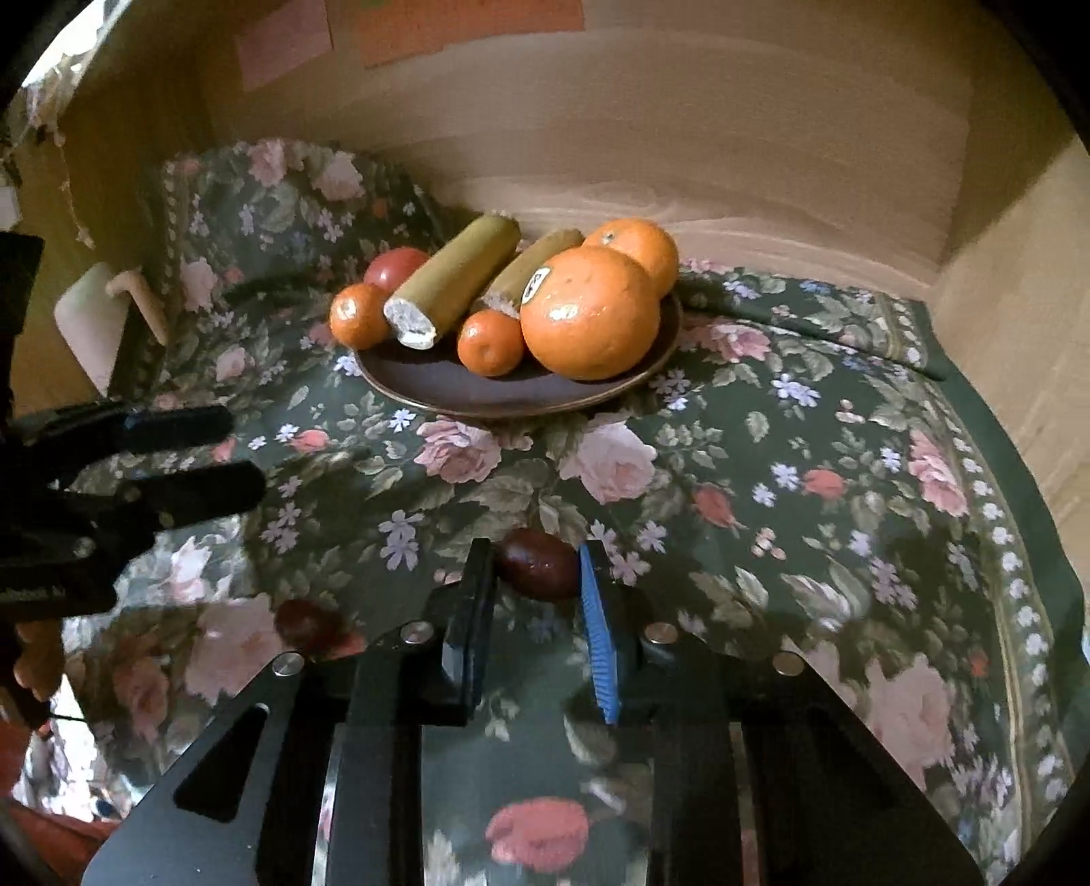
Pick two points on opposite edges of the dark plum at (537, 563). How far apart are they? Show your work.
Physical size ≈ 2.2 cm
Opposite edges: (537, 527), (537, 600)
Apparent size = 600 − 527 = 73 px
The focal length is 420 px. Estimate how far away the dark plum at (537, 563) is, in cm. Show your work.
Depth = focal length × physical size ÷ apparent size = 420 × 2.2 ÷ 73 = 12.7 cm
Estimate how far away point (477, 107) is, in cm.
25.8
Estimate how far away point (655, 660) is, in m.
0.073
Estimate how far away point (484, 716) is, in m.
0.111
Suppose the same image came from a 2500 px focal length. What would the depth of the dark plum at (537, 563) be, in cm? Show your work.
Depth = focal length × physical size ÷ apparent size = 2500 × 2.2 ÷ 73 = 75.3 cm
